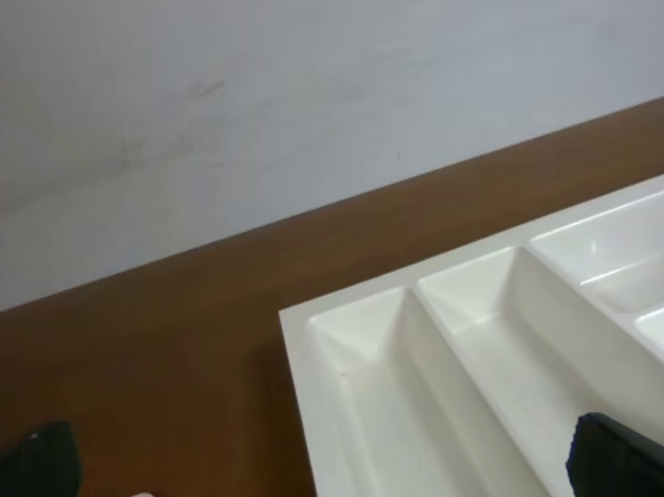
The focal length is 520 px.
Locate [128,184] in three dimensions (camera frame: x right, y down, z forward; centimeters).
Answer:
(-22.6, -7.1, 57.6)

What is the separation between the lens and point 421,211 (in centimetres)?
54.2

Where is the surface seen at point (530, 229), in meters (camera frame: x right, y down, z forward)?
(0.140, -0.013, 0.367)

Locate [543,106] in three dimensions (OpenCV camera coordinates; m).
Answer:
(0.246, -0.166, 0.608)

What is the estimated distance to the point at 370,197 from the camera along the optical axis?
1.982ft

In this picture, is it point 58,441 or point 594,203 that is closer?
point 58,441

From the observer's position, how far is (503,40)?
571 mm

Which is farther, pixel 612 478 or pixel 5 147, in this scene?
pixel 5 147

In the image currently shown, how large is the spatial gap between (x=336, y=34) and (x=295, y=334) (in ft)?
1.15

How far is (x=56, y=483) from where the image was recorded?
86 millimetres

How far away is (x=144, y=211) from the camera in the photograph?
0.59m

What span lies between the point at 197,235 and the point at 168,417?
0.916 feet

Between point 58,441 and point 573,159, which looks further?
point 573,159

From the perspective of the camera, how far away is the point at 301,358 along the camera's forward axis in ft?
1.03

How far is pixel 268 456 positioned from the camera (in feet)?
1.04

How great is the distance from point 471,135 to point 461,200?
0.11 meters

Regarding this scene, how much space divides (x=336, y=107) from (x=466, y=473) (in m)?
0.41

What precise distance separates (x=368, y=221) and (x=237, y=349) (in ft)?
0.68

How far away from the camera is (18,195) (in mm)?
563

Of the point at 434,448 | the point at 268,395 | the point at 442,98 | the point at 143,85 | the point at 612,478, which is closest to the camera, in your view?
the point at 612,478

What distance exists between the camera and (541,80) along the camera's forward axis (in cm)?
59.6

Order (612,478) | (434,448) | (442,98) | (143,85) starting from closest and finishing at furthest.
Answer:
(612,478)
(434,448)
(143,85)
(442,98)

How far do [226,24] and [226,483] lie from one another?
0.43 metres
